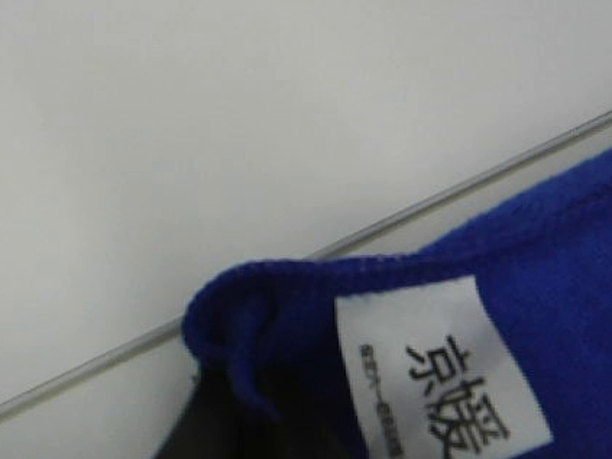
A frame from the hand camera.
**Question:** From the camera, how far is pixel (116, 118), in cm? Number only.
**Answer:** 21.0

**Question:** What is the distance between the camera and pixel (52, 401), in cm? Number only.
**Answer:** 17.0

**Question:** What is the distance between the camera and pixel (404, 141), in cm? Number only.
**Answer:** 20.1

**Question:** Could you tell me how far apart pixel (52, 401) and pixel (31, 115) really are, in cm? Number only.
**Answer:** 9.0

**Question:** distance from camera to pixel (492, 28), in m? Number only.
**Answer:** 0.219

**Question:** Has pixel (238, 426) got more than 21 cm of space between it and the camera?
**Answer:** nope

